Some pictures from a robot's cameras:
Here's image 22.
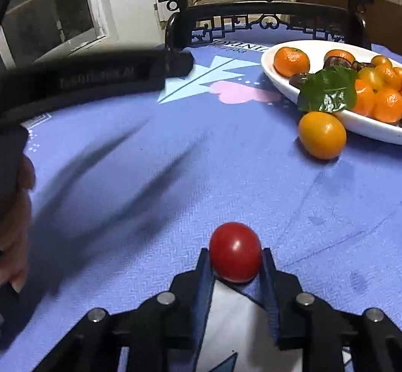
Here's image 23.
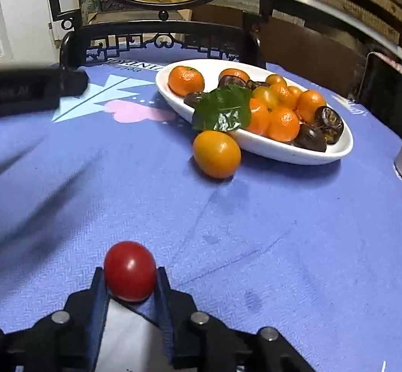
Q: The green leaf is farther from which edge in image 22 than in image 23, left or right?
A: left
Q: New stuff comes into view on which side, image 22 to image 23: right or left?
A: right
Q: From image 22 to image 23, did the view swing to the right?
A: yes
